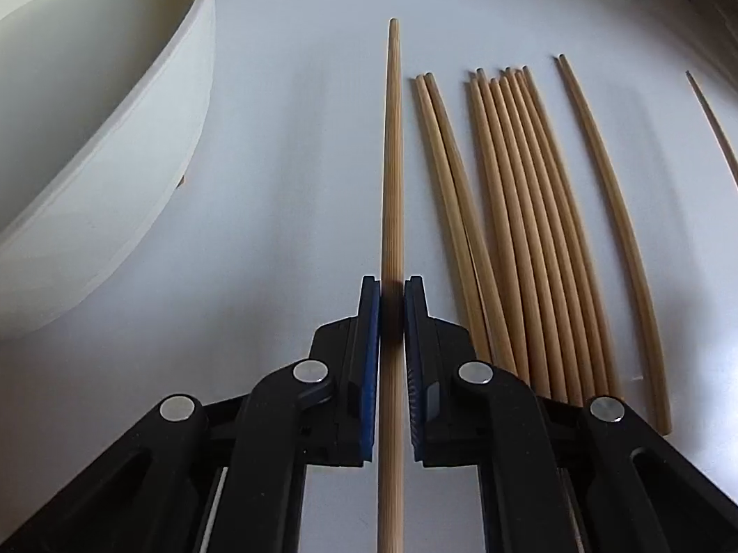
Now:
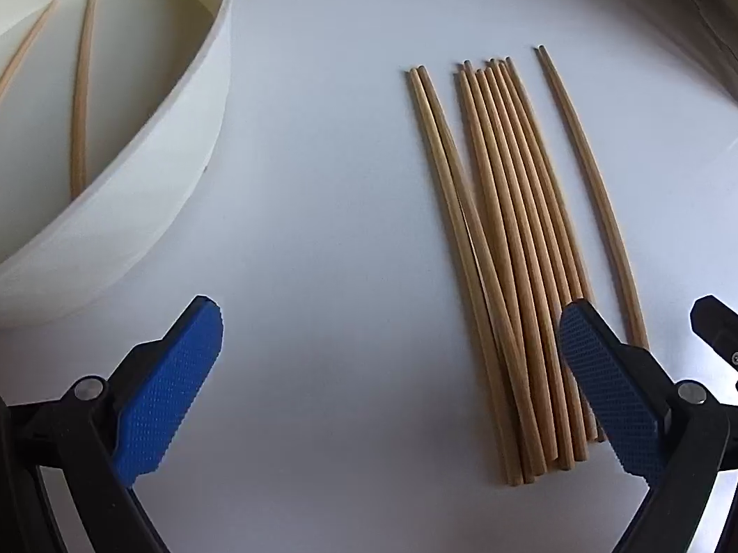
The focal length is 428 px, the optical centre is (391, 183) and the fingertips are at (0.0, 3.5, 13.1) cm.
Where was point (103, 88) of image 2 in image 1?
[80, 85]
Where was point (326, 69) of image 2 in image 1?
[323, 73]
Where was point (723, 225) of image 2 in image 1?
out of view
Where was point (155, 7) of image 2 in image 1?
[140, 0]
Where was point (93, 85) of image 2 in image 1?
[71, 81]
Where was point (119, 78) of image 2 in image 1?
[98, 71]
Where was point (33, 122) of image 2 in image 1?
[12, 118]
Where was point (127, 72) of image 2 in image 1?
[106, 65]
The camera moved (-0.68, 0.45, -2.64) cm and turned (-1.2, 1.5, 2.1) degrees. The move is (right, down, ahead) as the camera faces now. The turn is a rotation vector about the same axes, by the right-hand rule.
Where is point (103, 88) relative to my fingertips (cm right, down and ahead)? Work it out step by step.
In image 1: (80, 85)
Lens distortion: too large to triangulate
Depth by eye ≈ 20.2 cm
Right of the camera ≈ -16.6 cm
Down from the camera ≈ -5.5 cm
Offset = (right, down, depth) - fingertips = (-16.6, -5.5, 20.2) - (0.0, 3.5, 13.1) = (-16.6, -9.0, 7.1) cm
Between the fingers? no
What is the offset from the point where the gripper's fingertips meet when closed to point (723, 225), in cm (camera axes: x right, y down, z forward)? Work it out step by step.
In image 1: out of view, so can't triangulate
Depth by eye ≈ 23.3 cm
Right of the camera ≈ 23.3 cm
Down from the camera ≈ 3.0 cm
Offset = (right, down, depth) - fingertips = (23.3, 3.0, 23.3) - (0.0, 3.5, 13.1) = (23.3, -0.5, 10.2) cm
Between the fingers? no
